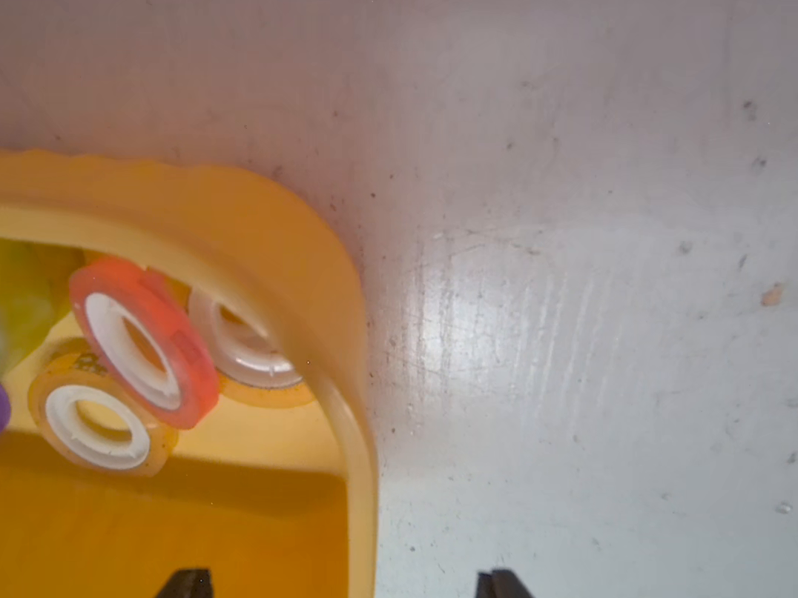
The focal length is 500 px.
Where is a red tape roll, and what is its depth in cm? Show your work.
Pixel: (122, 304)
Edges: (96, 261), (196, 424)
Size in pixels = √((196 - 96)² + (424 - 261)²) = 191 px
Actual size ≈ 5.1 cm
Distance = focal length × actual size / size in pixels = 500 × 5.1 / 191 = 13.4 cm
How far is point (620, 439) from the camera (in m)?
0.16
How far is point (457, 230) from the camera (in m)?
0.13
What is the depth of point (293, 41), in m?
0.12
